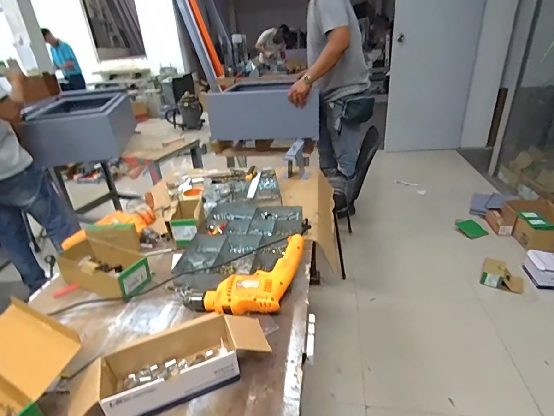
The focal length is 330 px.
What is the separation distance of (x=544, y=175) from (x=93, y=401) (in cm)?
275.0

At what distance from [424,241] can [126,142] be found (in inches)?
76.78

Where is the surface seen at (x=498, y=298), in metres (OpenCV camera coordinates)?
(1.049, 0.430, 1.569)

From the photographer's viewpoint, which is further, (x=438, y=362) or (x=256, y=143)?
(x=256, y=143)

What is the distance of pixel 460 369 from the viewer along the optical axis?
1300mm

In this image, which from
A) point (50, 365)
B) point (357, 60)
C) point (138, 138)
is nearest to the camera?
point (50, 365)

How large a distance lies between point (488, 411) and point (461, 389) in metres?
0.100

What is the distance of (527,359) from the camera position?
4.377ft

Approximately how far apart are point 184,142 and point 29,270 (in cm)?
104.4

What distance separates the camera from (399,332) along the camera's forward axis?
140.6cm

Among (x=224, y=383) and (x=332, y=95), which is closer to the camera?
(x=224, y=383)

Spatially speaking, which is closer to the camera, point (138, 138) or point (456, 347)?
point (456, 347)

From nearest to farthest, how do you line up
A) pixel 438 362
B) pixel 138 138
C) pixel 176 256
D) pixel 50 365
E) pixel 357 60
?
pixel 50 365, pixel 176 256, pixel 438 362, pixel 357 60, pixel 138 138

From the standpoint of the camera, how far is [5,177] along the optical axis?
1.490 m

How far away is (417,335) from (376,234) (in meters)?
0.888

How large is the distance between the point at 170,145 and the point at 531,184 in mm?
2463

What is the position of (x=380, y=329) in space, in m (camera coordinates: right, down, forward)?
(0.448, 0.524, 1.431)

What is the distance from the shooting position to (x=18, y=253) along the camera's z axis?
5.394ft

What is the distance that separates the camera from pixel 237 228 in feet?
3.404

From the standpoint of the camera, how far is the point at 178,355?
656 mm

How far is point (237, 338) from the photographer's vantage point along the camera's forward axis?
605 mm

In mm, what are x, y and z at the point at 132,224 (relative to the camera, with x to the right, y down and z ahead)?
(-432, 50, 986)

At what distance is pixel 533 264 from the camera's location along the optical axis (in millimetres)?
1703
